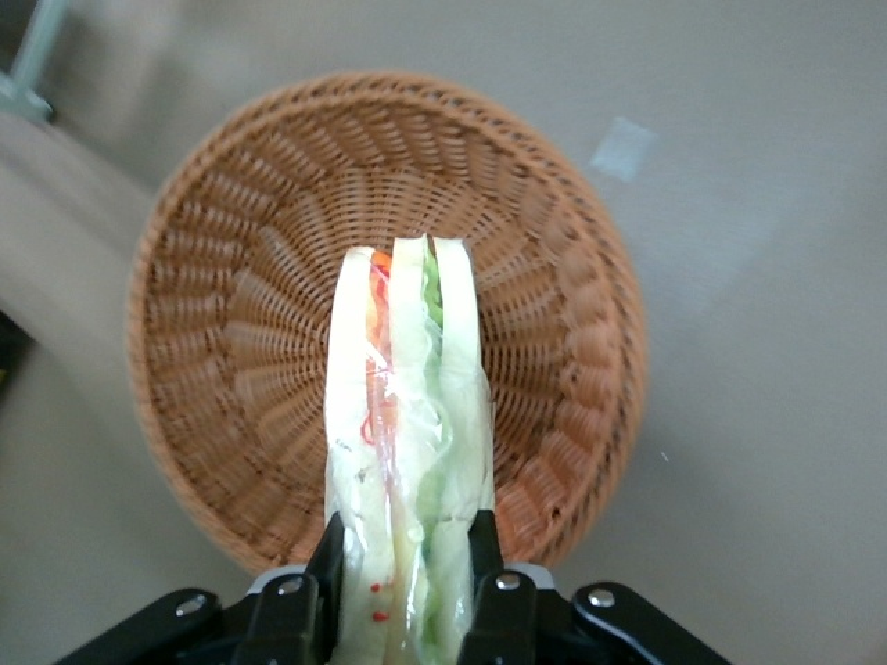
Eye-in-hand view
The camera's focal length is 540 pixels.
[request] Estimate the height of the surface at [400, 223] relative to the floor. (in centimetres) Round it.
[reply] about 2 cm
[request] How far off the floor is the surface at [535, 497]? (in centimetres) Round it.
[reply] about 3 cm
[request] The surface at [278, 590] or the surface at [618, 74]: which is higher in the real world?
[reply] the surface at [278, 590]
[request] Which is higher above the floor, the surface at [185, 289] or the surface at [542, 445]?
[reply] the surface at [185, 289]
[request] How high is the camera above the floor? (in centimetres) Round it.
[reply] about 33 cm
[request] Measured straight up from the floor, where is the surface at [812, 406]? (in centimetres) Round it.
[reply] about 0 cm
